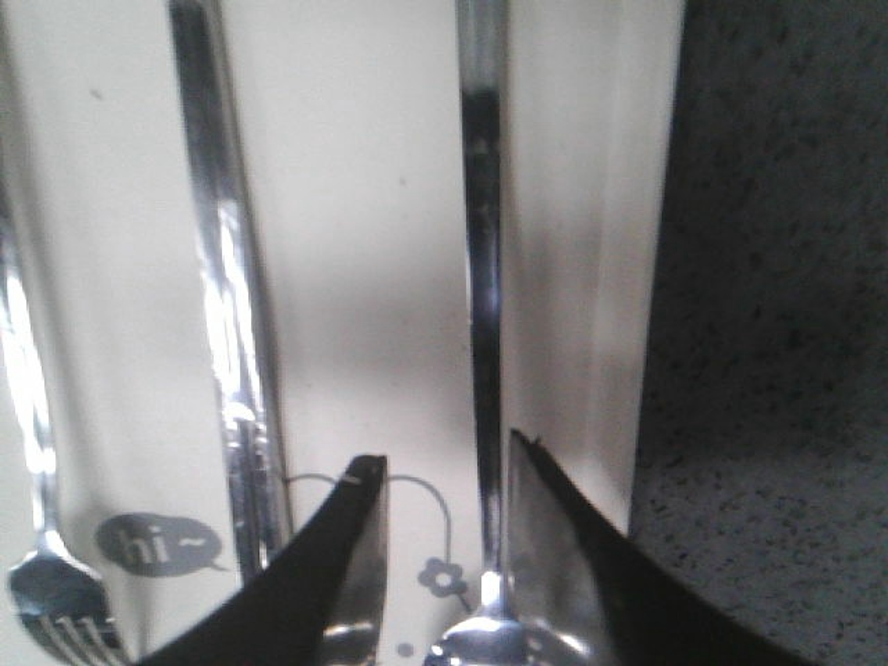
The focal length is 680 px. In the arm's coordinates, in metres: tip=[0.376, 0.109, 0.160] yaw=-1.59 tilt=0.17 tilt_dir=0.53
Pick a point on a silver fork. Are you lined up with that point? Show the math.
Silver fork: pixel (60, 597)
Where the gripper would land: (471, 416)
Error right in the image ≈ -0.094 m
Error up in the image ≈ -0.039 m
Image right, in the arm's axes = (cos(yaw), sin(yaw)) = (cos(-1.59), sin(-1.59)) = (-0.019, -1.000)
Image up, in the arm's axes = (-sin(yaw), cos(yaw)) = (1.000, -0.019)
Move = error right · image right + error up · image up = -0.094 · (-0.019, -1.000) + (-0.039) · (1.000, -0.019) = (-0.037, 0.095) m
Target = tip + move = (0.376, 0.109) + (-0.037, 0.095) = (0.339, 0.204) m
Distance to move = √((-0.037)² + 0.095²) = 0.102 m
Lined up (within 0.02 m)? 0.102 ≥ 0.02, so no
